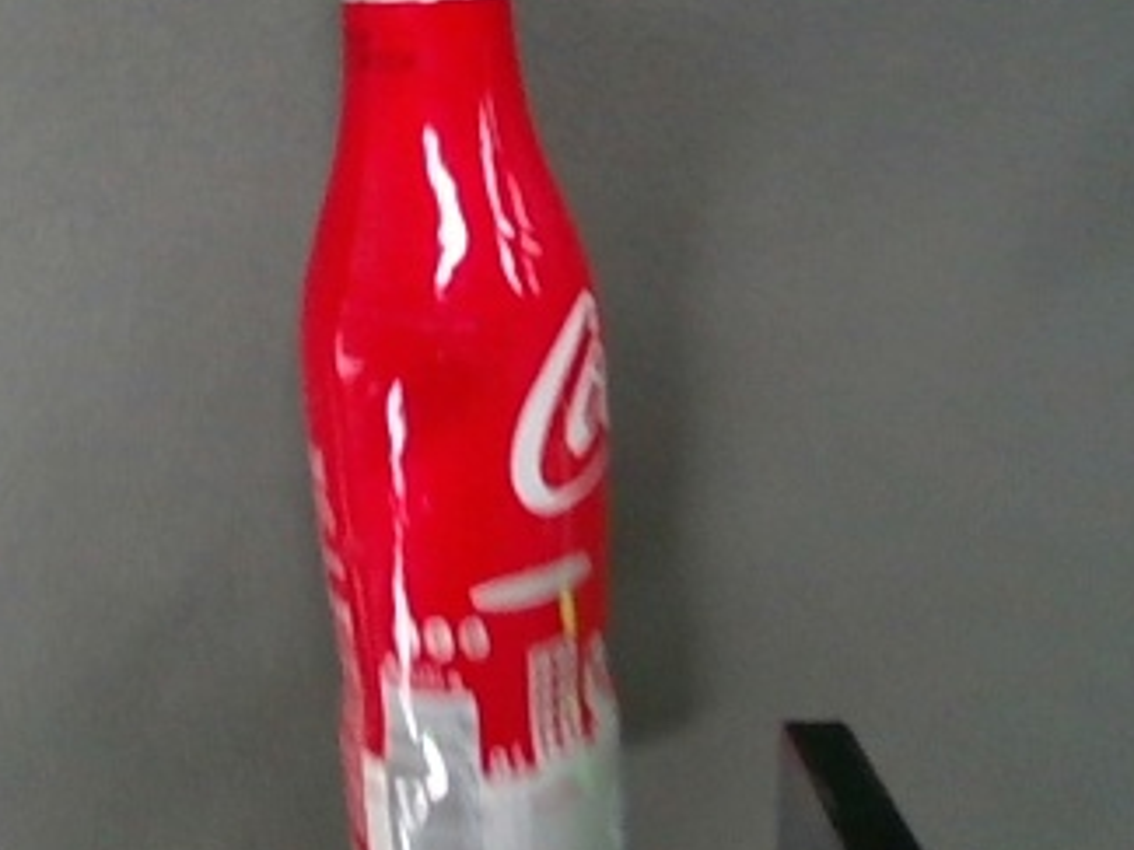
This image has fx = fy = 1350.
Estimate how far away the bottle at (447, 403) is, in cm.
20.2
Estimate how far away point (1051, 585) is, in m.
0.271
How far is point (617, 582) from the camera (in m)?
0.269
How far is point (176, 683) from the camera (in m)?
0.274
